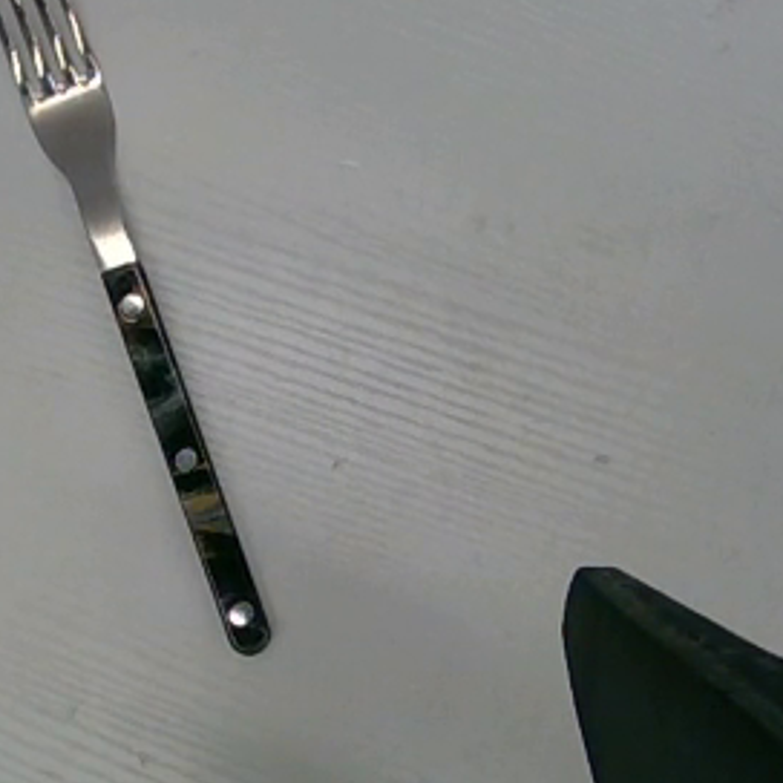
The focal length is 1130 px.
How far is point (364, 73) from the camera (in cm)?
32.6
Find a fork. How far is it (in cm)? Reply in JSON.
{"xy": [59, 73], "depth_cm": 33.1}
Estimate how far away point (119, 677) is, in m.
0.323
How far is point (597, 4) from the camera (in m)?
0.323
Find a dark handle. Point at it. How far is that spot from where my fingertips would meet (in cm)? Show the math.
Where the fingertips would meet: at (232, 587), depth ~ 14.9 cm
Dark handle: at (133, 309), depth ~ 31.8 cm
Ahead = object depth - fingertip depth = 31.8 - 14.9 = 16.9 cm
Right of the fingertips ~ -3.4 cm
Down from the fingertips ~ -5.9 cm
Total distance = sqrt(ahead**2 + right**2 + down**2) = sqrt(16.9**2 + (-3.4)**2 + (-5.9)**2) = 18.2 cm
